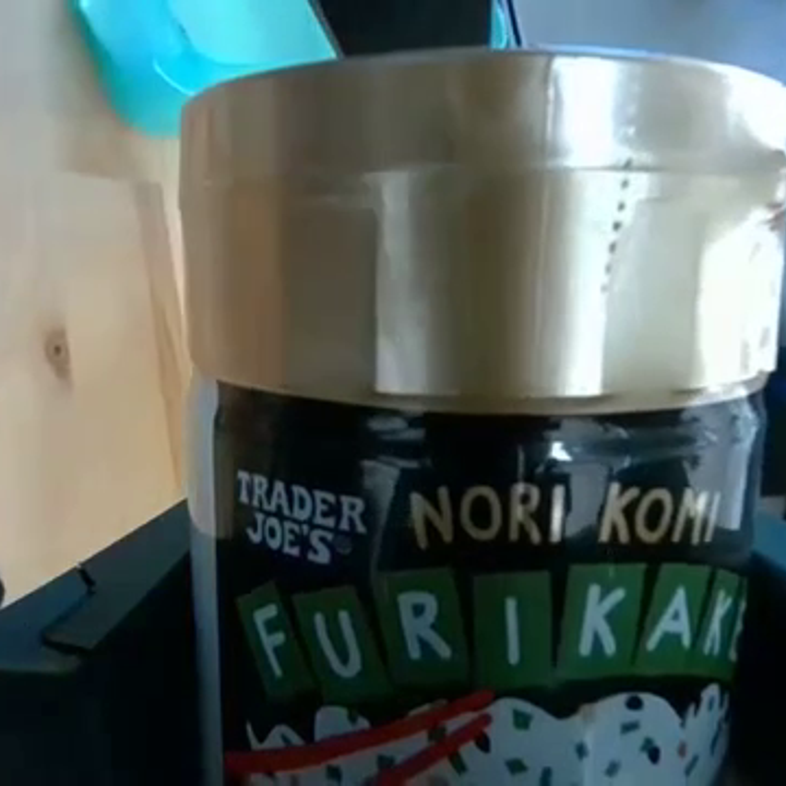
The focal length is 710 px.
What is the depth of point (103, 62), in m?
0.274
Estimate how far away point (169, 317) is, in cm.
27.8
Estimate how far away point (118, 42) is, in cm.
26.7
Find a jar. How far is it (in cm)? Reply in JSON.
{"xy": [485, 219], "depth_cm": 4.9}
